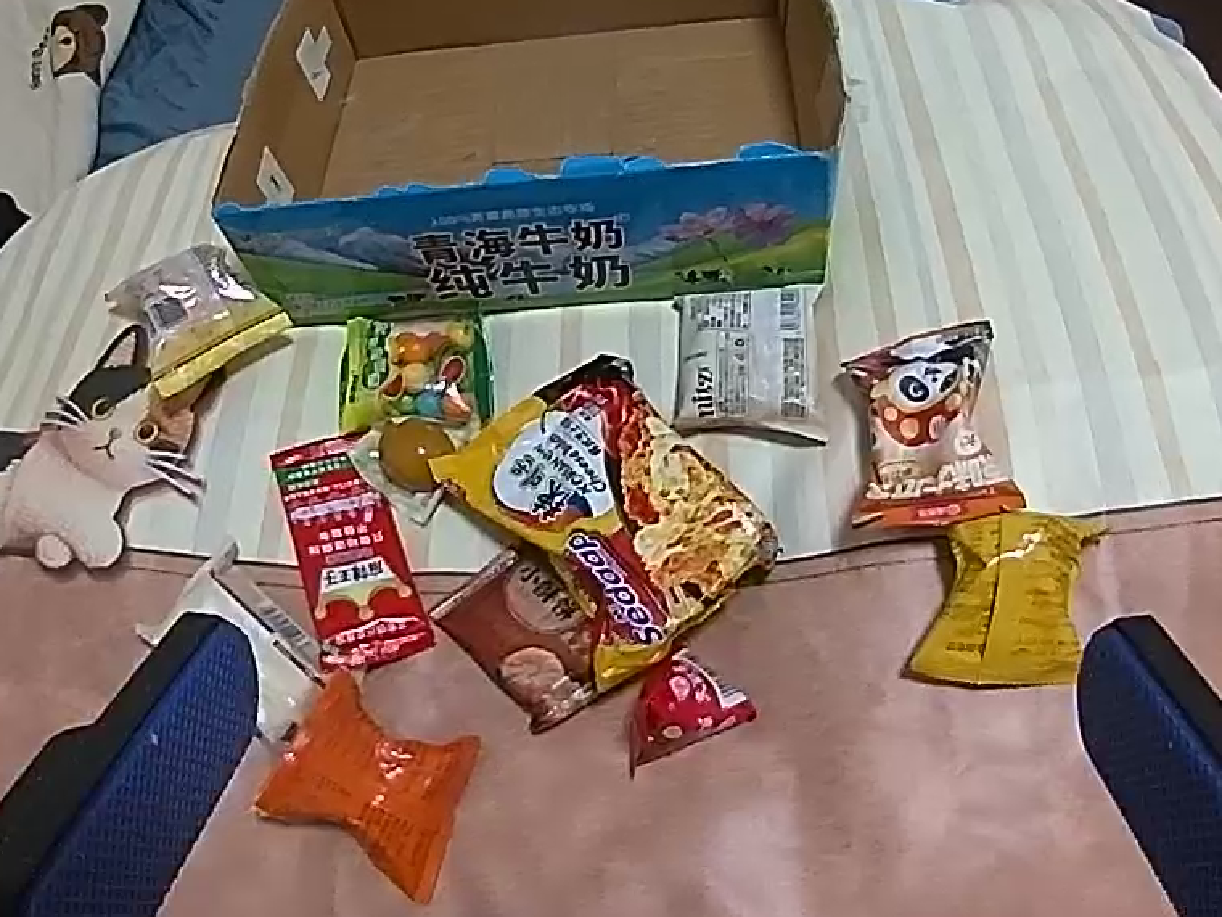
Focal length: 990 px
The real width of the white packet at column 748, row 345 is roughly 7.2 centimetres.
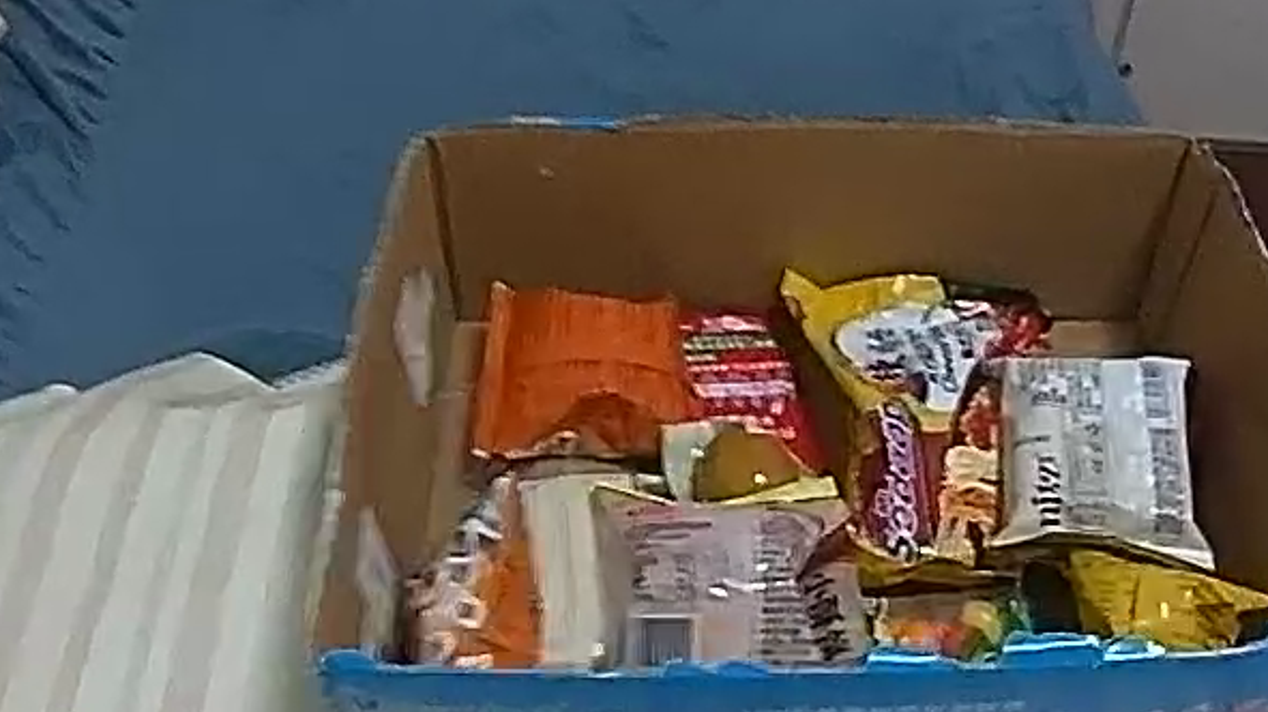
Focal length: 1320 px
The real width of the orange snack bag at column 584, row 369 is roughly 8.5 centimetres.
